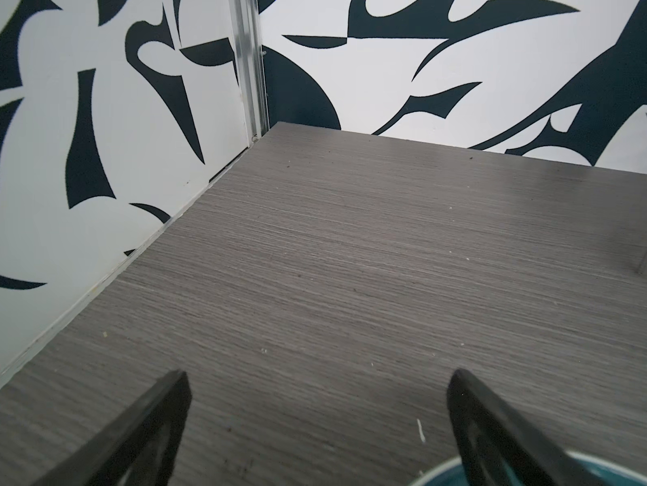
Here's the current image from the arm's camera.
the spot at (571, 197) range from camera:
0.325 m
distant one of the spot at (418, 307), the spot at (392, 470):
The spot at (418, 307)
the spot at (279, 58) depth:
0.436 m
foreground pick, the spot at (9, 229) vs the spot at (569, 400):
The spot at (569, 400)
the spot at (75, 430) camera distance:
0.148 m
